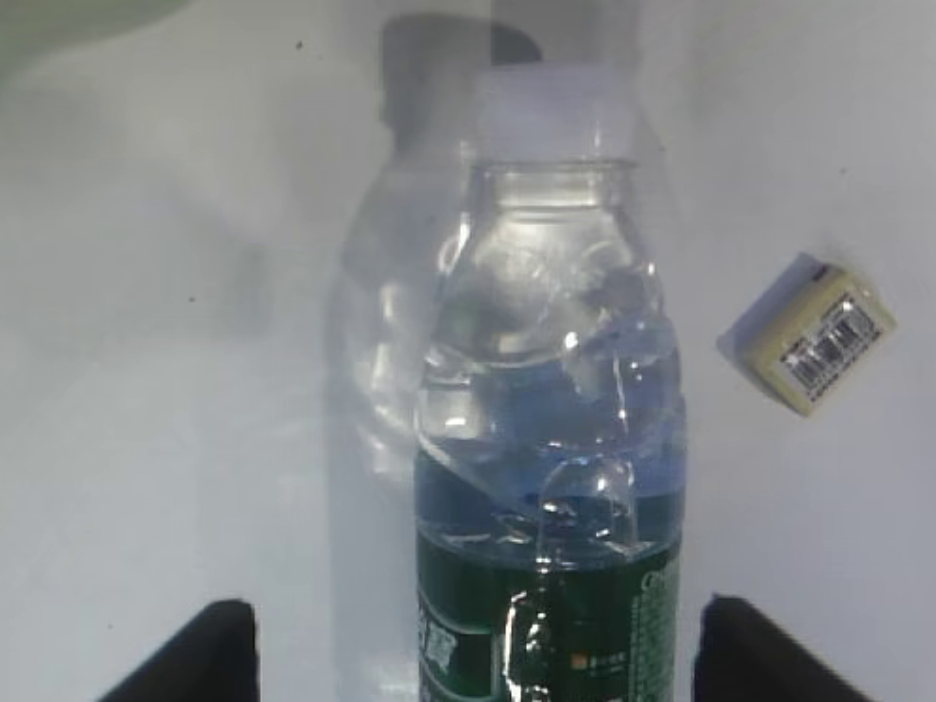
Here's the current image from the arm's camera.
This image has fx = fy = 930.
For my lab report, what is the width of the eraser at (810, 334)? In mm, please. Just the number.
23
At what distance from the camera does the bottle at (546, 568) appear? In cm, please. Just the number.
18.5
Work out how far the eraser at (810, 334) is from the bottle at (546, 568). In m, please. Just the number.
0.094
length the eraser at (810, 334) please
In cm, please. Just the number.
3.3
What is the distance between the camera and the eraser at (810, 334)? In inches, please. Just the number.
8.9
